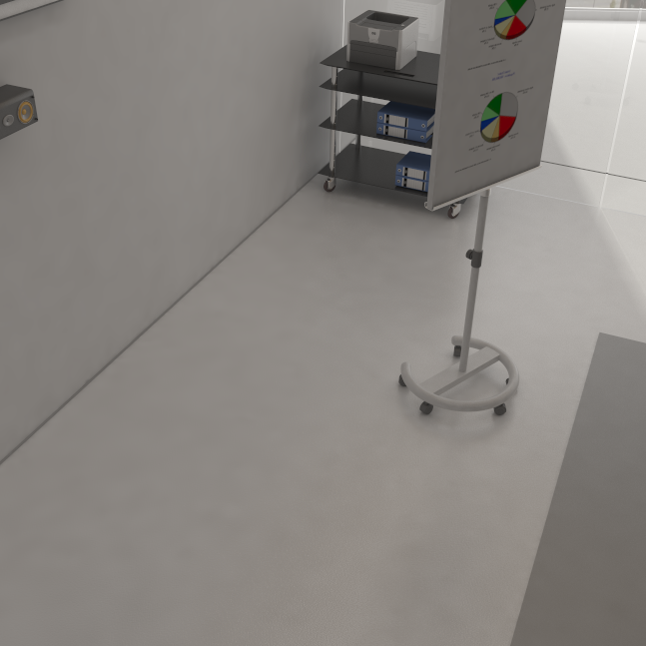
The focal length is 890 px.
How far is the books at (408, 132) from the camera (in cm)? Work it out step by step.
Opposite edges: (377, 134), (433, 132)
Physical span ≈ 35.1 cm
Apparent span = √((433 - 377)² + (134 - 132)²) = 56 px
Distance = focal length · physical span / apparent span = 890 · 35.1 / 56 = 557.8 cm
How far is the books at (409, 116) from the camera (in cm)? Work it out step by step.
Opposite edges: (377, 118), (433, 118)
Physical span ≈ 34.9 cm
Apparent span = 433 - 377 = 56 px
Distance = focal length · physical span / apparent span = 890 · 34.9 / 56 = 554.7 cm
